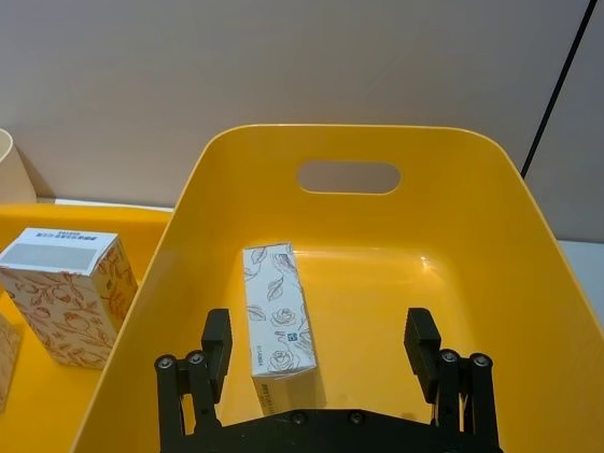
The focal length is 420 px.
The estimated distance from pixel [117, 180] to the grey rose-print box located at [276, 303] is 254 millimeters.
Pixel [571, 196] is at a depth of 354 millimeters.
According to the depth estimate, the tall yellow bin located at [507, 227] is 270 millimeters from the camera.
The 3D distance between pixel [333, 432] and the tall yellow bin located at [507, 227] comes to 206 millimeters.
